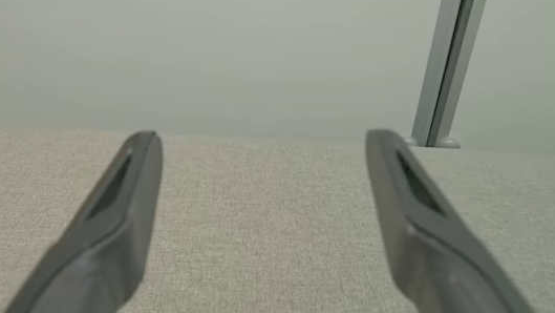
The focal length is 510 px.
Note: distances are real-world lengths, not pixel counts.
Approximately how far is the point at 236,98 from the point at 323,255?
0.460 metres

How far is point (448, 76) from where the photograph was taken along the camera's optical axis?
0.784 metres

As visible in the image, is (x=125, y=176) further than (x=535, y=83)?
No

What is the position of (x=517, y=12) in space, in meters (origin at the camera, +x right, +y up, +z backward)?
(0.354, 0.213, -0.734)

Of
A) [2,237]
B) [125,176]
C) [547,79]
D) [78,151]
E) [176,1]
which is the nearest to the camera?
[125,176]

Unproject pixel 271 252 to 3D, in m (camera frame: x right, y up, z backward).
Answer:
(-0.004, -0.061, -0.339)

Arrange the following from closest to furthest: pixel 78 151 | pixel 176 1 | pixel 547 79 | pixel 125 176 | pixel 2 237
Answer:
pixel 125 176 → pixel 2 237 → pixel 78 151 → pixel 176 1 → pixel 547 79

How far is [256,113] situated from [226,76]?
7.6 centimetres

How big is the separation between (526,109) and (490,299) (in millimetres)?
837

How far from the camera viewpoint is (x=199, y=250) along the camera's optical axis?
33.4cm

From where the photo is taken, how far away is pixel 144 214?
0.301ft

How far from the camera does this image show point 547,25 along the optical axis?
2.443ft

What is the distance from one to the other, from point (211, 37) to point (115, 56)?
0.139 metres

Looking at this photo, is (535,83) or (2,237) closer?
(2,237)

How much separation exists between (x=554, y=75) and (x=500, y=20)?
13.2cm

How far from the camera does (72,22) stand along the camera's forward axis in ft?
2.271

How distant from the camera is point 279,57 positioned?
2.416 feet

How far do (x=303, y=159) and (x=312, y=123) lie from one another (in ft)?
1.063

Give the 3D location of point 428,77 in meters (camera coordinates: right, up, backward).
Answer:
(0.230, 0.123, -0.773)

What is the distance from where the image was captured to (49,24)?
27.24 inches

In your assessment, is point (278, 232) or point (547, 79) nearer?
point (278, 232)

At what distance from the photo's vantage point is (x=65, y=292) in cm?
7.2

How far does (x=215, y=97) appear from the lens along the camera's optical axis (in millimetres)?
761
